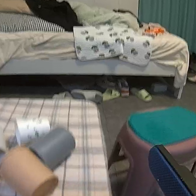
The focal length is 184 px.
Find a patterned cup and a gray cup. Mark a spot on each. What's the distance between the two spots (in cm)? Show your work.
Patterned cup: at (33, 126), depth ≈ 43.3 cm
Gray cup: at (54, 147), depth ≈ 36.8 cm
Gap across the image ≈ 6.5 cm
Depth gap = 43.3 - 36.8 = 6.5 cm
Total distance = sqrt(gap across the image^2 + depth gap^2) = sqrt(6.5^2 + 6.5^2) = 9.2 cm
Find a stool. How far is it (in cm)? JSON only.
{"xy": [138, 164], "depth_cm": 53.0}
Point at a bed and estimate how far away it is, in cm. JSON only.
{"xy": [73, 49], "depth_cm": 150.2}
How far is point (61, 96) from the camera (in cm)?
162.6
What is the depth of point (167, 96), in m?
1.73
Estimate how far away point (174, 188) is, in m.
0.07
